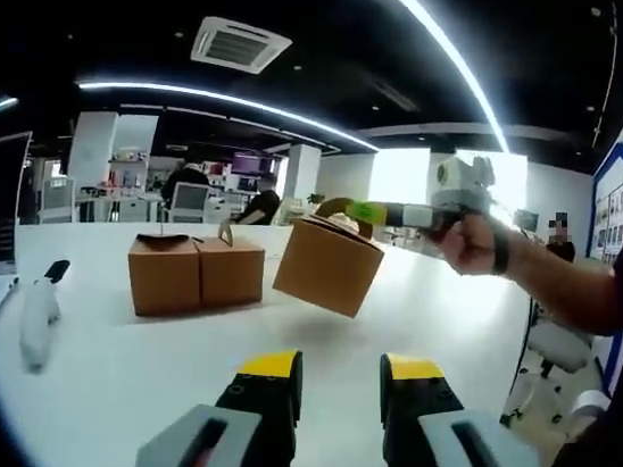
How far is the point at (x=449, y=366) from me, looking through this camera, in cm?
21.8 centimeters.

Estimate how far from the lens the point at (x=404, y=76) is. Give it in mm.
2419 millimeters.

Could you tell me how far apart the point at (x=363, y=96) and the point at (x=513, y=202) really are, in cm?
322.7 centimeters.

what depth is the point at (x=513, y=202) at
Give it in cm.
317.0 centimeters.

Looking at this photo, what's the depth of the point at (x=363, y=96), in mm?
3196 millimeters.

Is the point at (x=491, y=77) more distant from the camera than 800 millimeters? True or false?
True.

